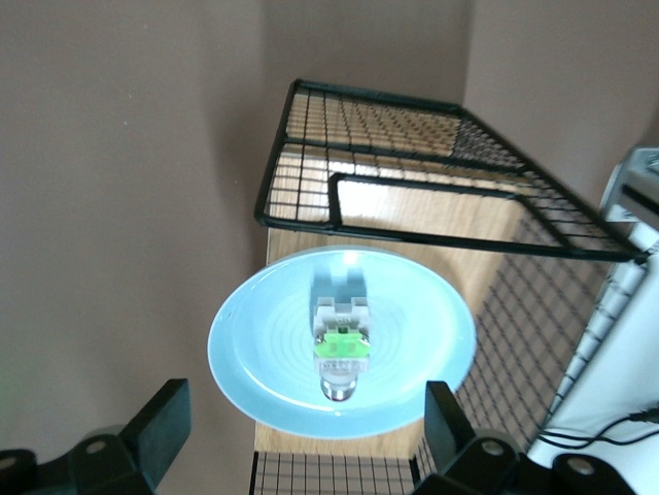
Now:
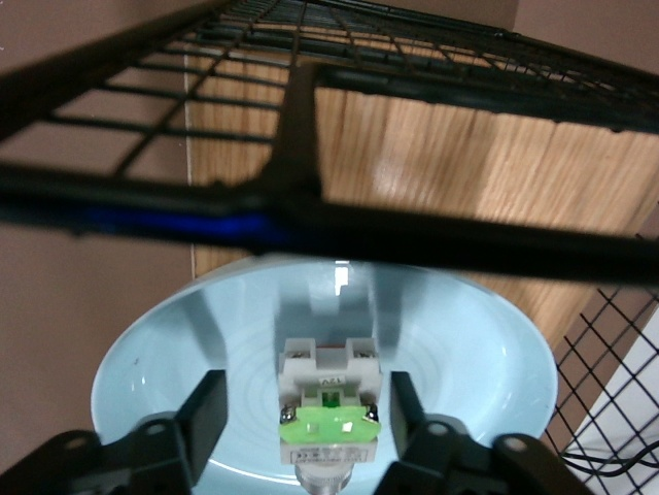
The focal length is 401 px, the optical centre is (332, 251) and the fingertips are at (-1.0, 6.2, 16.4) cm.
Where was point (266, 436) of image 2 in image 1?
[301, 370]
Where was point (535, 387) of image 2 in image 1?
[461, 328]
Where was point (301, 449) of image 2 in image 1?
[326, 361]
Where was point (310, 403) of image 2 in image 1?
[331, 332]
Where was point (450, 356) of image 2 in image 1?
[413, 311]
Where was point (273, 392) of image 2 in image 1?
[308, 334]
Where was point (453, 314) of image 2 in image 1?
[413, 286]
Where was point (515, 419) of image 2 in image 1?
[453, 351]
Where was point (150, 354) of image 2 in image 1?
[239, 310]
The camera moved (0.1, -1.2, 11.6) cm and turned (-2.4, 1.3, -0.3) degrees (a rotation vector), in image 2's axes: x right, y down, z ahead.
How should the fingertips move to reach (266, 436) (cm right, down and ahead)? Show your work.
Same point in image 1: (301, 370)
Lens distortion: small
Without the rotation = (301, 370) rotated by (2.4, -1.3, 0.3) degrees = (292, 352)
Parallax in y = 352 - 436 = -84 px
Pixels from centre = 352 - 251 = 101 px
Depth = (focal length * move down - pixels from centre * move ahead) / parallax = (401 * (-1.2) - 101 * 11.6) / (-84) = (-481.2 - 1171.6) / (-84) = -1652.8 / (-84) = 19.7 cm
Right of the camera = (x - centre x) * depth / focal length = (266 - 332) * 19.7 / 401 = -3.2 cm
Down from the camera = (y - centre y) * depth / focal length = (436 - 251) * 19.7 / 401 = 9.1 cm
From the fingertips = (right, down, depth) - fingertips = (-3.2, 9.1, 19.7) - (-1.0, 6.2, 16.4) = (-2.2, 2.9, 3.3) cm
Between the fingers? no
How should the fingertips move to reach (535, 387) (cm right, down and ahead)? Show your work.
Same point in image 1: (461, 328)
Lens distortion: small
Without the rotation = (461, 328) rotated by (2.4, -1.3, 0.3) degrees = (450, 311)
Parallax in x = 450 - 535 = -85 px
Pixels from centre = 450 - 332 = 118 px
Depth = (focal length * move right - pixels from centre * move ahead) / parallax = (401 * 0.1 - 118 * 11.6) / (-85) = (40.1 - 1368.8) / (-85) = -1328.7 / (-85) = 15.6 cm
Right of the camera = (x - centre x) * depth / focal length = (535 - 332) * 15.6 / 401 = 7.9 cm
Down from the camera = (y - centre y) * depth / focal length = (387 - 251) * 15.6 / 401 = 5.3 cm
From the fingertips = (right, down, depth) - fingertips = (7.9, 5.3, 15.6) - (-1.0, 6.2, 16.4) = (8.9, -0.9, -0.8) cm
Between the fingers? no
